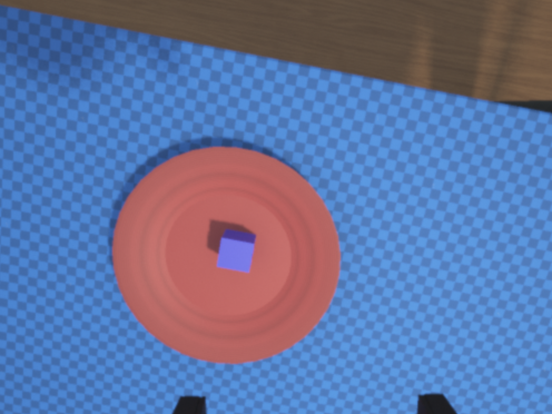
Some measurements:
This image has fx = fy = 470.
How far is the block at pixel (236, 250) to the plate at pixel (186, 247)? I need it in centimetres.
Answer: 6.0cm
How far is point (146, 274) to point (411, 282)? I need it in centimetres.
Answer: 25.5cm
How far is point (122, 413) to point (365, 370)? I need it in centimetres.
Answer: 26.1cm
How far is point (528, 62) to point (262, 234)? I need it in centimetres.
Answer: 100.3cm
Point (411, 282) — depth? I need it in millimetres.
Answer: 447mm
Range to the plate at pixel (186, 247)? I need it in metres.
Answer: 0.441m
